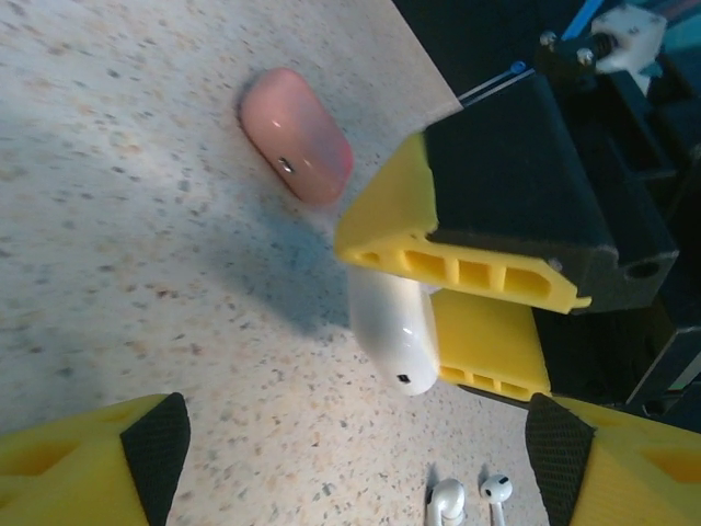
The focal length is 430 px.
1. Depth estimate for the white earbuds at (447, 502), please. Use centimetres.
20.6
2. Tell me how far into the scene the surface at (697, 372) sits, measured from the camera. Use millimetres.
113
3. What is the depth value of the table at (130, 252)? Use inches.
4.7
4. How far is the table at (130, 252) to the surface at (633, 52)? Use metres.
0.182
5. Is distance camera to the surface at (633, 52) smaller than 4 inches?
No
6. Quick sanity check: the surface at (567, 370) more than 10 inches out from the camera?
No
